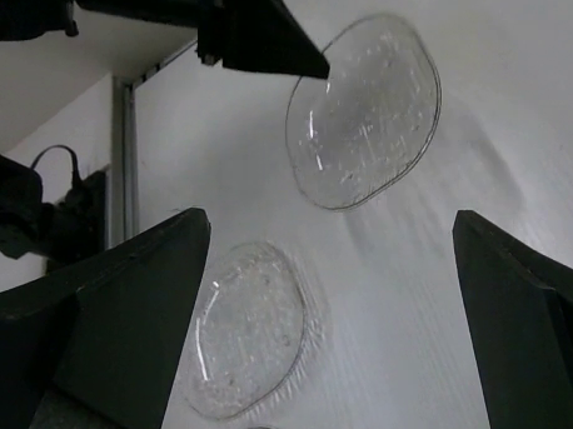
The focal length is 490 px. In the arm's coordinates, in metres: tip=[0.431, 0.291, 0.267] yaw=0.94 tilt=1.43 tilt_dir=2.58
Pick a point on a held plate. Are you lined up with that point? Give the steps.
Held plate: pixel (363, 110)
Going straight down, the gripper lands at: (500, 350)
Gap right in the picture ≈ -0.101 m
Gap up in the picture ≈ 0.236 m
Picture right, in the arm's axes = (cos(yaw), sin(yaw)) = (cos(0.94), sin(0.94)) = (0.590, 0.808)
Picture up, in the arm's axes = (-sin(yaw), cos(yaw)) = (-0.808, 0.590)
Move = gap right × picture right + gap up × picture up = -0.101 × (0.590, 0.808) + 0.236 × (-0.808, 0.590) = (-0.250, 0.058) m
New position = tip + move = (0.431, 0.291) + (-0.250, 0.058) = (0.181, 0.349) m
Distance to move = √((-0.250)² + 0.058²) = 0.257 m
Lined up (within 0.02 m)? 0.257 ≥ 0.02, so no
